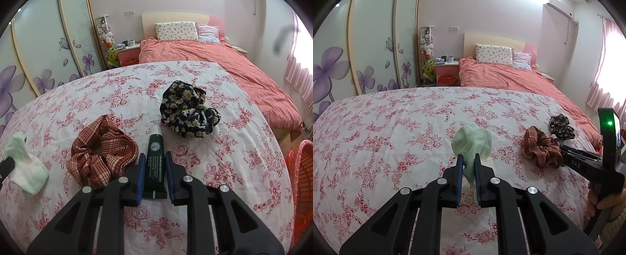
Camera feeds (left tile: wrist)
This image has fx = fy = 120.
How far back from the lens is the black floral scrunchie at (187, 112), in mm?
116 mm

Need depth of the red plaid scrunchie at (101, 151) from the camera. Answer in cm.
12.4 cm

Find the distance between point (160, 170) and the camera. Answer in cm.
11.2 cm

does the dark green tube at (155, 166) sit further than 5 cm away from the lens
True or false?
true

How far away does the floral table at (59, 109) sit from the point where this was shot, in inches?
8.9 in

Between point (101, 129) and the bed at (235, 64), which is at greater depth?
the bed at (235, 64)

